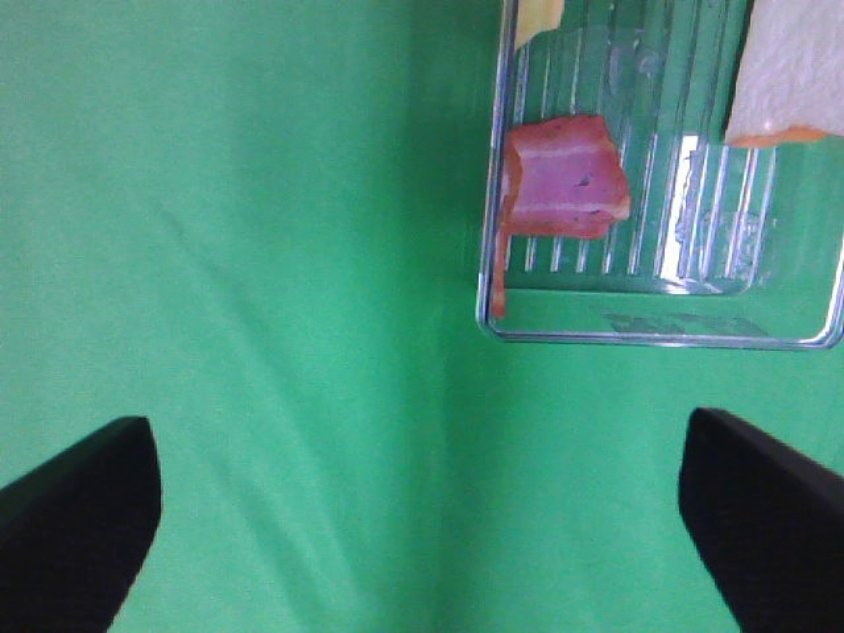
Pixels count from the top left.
Prompt: Give the along-axis distance from the fingertip plane to the slice at (563,187).
A. 160 millimetres
B. 80 millimetres
C. 320 millimetres
D. 640 millimetres
Response: A

Prompt: Is the pointing axis of your fingers within 33 millimetres of the slice at (563,187)?
A. No
B. Yes
Response: A

